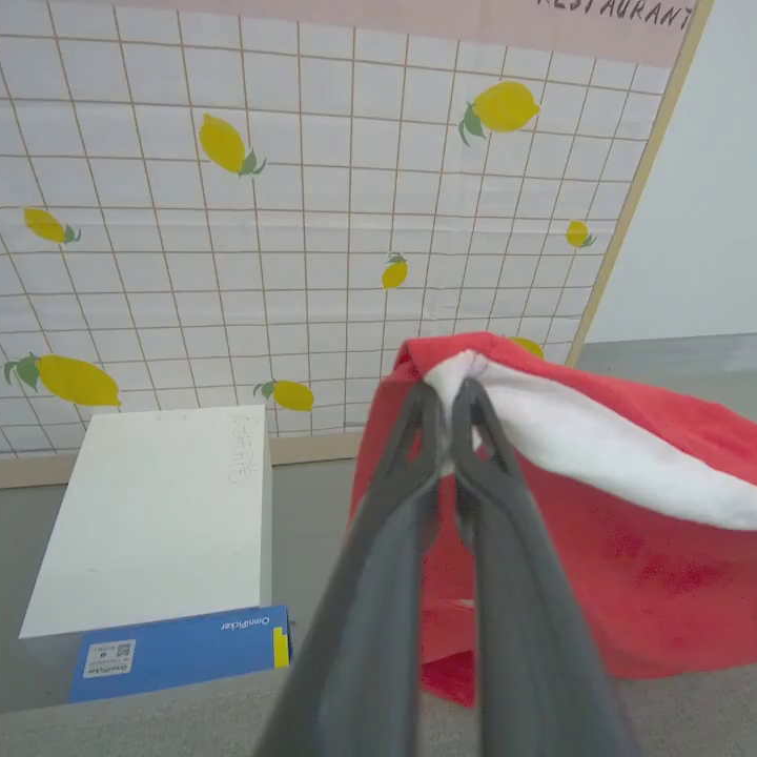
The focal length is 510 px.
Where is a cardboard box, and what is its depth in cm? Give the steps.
Position in the image: (189, 650)
Endpoints: (74, 668), (288, 638)
Size in pixels = sqrt((288 - 74)^2 + (668 - 638)^2) = 216 px
Physical size: about 19.1 cm
Depth = focal length * physical size / size in pixels = 510 * 19.1 / 216 = 45.1 cm
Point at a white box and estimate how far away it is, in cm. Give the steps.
Position in the image: (157, 555)
Endpoints: (48, 544), (272, 530)
Size in pixels = sqrt((272 - 48)^2 + (544 - 530)^2) = 224 px
Physical size: about 23.5 cm
Depth = focal length * physical size / size in pixels = 510 * 23.5 / 224 = 53.5 cm
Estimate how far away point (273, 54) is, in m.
0.456
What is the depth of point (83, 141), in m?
0.462
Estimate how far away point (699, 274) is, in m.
1.011
